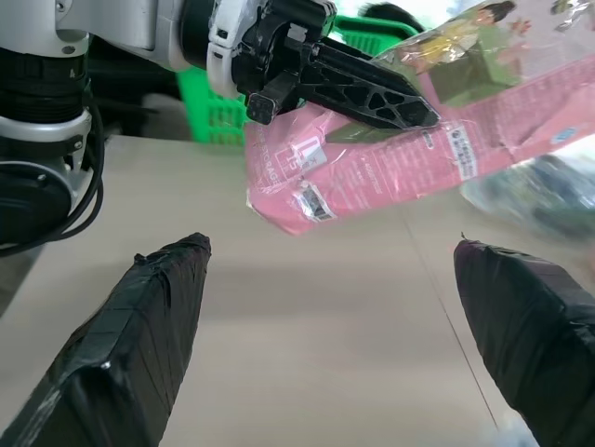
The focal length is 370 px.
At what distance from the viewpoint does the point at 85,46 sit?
20.9 centimetres

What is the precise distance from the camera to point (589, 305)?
0.063 m

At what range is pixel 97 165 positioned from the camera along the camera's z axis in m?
0.282

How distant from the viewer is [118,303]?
6.6 cm

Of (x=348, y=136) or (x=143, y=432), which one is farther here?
(x=348, y=136)

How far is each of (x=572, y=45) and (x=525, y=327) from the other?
0.146 m

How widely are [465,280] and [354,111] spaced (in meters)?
0.110

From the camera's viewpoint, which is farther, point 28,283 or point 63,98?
point 28,283

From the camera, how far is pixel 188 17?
17.5 centimetres

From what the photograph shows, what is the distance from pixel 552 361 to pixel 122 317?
0.075 meters

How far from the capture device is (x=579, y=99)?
0.155 meters

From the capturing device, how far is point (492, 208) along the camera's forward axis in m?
0.509

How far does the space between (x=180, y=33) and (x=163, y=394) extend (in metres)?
0.171

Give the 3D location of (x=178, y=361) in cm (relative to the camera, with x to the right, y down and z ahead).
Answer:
(-2.5, 3.0, 8.0)

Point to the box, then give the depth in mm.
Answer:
(418, 139), 177 mm

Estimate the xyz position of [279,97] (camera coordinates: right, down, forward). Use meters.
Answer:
(-0.006, -0.060, 0.174)

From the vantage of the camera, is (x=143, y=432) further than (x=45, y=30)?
No

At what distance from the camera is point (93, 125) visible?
26.3 cm
